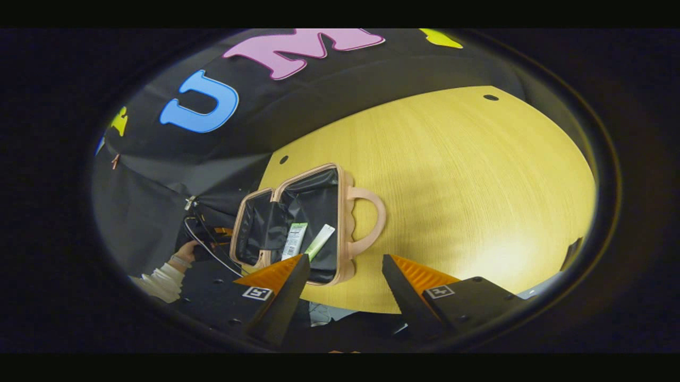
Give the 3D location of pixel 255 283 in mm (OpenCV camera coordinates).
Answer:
(-58, 62, 84)

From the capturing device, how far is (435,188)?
271 mm

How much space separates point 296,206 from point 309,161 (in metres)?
0.203

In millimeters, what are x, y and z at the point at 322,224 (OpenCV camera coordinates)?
(-40, 54, 364)

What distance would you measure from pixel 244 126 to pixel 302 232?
554 millimetres

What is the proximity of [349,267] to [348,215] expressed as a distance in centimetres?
10.7

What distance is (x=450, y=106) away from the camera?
305mm

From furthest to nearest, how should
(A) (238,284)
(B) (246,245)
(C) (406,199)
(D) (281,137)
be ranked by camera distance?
1. (D) (281,137)
2. (B) (246,245)
3. (C) (406,199)
4. (A) (238,284)

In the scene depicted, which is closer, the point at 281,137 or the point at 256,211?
the point at 256,211

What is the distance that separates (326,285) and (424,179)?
0.959 ft

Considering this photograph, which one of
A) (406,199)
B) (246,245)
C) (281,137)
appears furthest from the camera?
(281,137)

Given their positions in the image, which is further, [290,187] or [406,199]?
[290,187]

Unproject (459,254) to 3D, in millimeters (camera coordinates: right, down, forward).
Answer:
(200, 98, 196)

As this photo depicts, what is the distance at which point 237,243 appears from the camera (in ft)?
1.412

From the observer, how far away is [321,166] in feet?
1.205

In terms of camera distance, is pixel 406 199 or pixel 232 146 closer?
pixel 406 199

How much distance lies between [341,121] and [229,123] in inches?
18.33

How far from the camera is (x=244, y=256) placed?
39.8 cm

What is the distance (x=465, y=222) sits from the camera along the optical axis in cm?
21.1

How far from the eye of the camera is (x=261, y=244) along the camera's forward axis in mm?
374

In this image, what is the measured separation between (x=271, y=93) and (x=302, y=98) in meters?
0.118

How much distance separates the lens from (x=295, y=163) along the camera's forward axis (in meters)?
0.585

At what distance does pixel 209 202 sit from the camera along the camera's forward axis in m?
0.585
